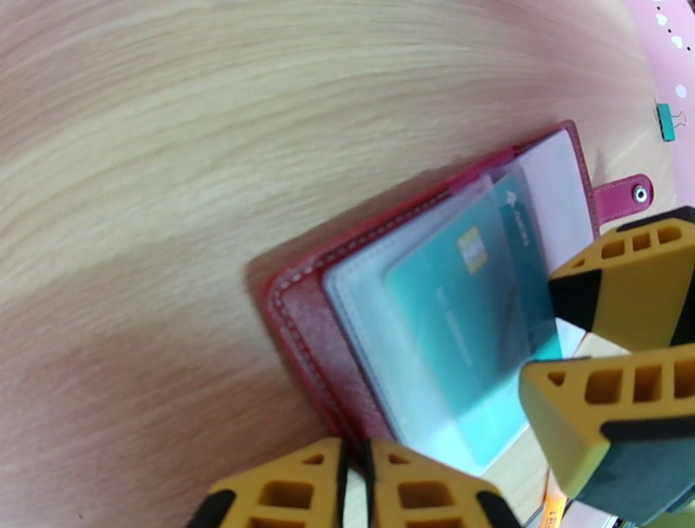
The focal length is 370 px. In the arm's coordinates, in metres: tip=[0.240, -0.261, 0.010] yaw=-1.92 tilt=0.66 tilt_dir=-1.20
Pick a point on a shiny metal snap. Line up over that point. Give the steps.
Shiny metal snap: at (640, 194)
Spot straight below the gripper: (348, 442)
Offset right in the image ≈ 0.155 m
Offset up in the image ≈ 0.086 m
Image right, in the arm's axes = (cos(yaw), sin(yaw)) = (cos(-1.92), sin(-1.92)) = (-0.342, -0.940)
Image up, in the arm's axes = (-sin(yaw), cos(yaw)) = (0.940, -0.342)
Move = offset right · image right + offset up · image up = 0.155 · (-0.342, -0.940) + 0.086 · (0.940, -0.342) = (0.028, -0.175) m
Target = tip + move = (0.240, -0.261) + (0.028, -0.175) = (0.268, -0.436) m
Distance to move = √(0.028² + (-0.175)²) = 0.177 m
Already lined up (within 0.02 m)? 0.177 ≥ 0.02, so no
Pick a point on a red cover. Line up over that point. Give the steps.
Red cover: at (293, 301)
Spot straight below the gripper: (348, 442)
Offset right in the image ≈ -0.018 m
Offset up in the image ≈ 0.043 m
Image right, in the arm's axes = (cos(yaw), sin(yaw)) = (cos(-1.92), sin(-1.92)) = (-0.342, -0.940)
Image up, in the arm's axes = (-sin(yaw), cos(yaw)) = (0.940, -0.342)
Move = offset right · image right + offset up · image up = -0.018 · (-0.342, -0.940) + 0.043 · (0.940, -0.342) = (0.047, 0.002) m
Target = tip + move = (0.240, -0.261) + (0.047, 0.002) = (0.287, -0.259) m
Distance to move = √(0.047² + 0.002²) = 0.047 m
Already lined up (within 0.02 m)? 0.047 ≥ 0.02, so no
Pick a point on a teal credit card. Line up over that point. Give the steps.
Teal credit card: at (469, 290)
Spot straight below the gripper: (348, 442)
Offset right in the image ≈ 0.030 m
Offset up in the image ≈ 0.043 m
Image right, in the arm's axes = (cos(yaw), sin(yaw)) = (cos(-1.92), sin(-1.92)) = (-0.342, -0.940)
Image up, in the arm's axes = (-sin(yaw), cos(yaw)) = (0.940, -0.342)
Move = offset right · image right + offset up · image up = 0.030 · (-0.342, -0.940) + 0.043 · (0.940, -0.342) = (0.030, -0.043) m
Target = tip + move = (0.240, -0.261) + (0.030, -0.043) = (0.270, -0.304) m
Distance to move = √(0.030² + (-0.043)²) = 0.052 m
Already lined up (within 0.02 m)? 0.052 ≥ 0.02, so no
